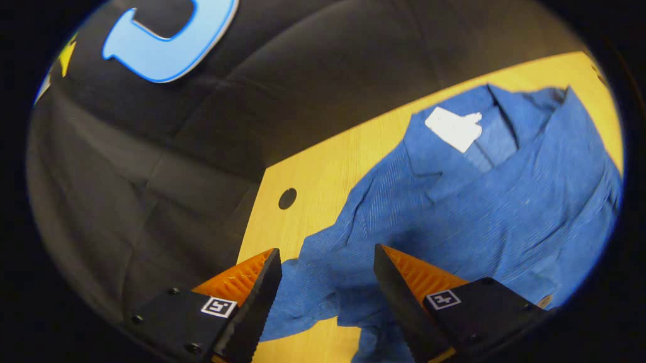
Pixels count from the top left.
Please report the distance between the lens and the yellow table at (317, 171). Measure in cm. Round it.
Roughly 41 centimetres from the viewpoint.
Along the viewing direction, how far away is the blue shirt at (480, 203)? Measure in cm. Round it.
Close to 17 centimetres.
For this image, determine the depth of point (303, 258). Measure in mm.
Close to 283 millimetres.
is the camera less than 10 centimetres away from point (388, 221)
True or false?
False
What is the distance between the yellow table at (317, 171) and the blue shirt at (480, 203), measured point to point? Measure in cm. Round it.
Approximately 30 centimetres.
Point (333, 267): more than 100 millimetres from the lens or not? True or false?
True
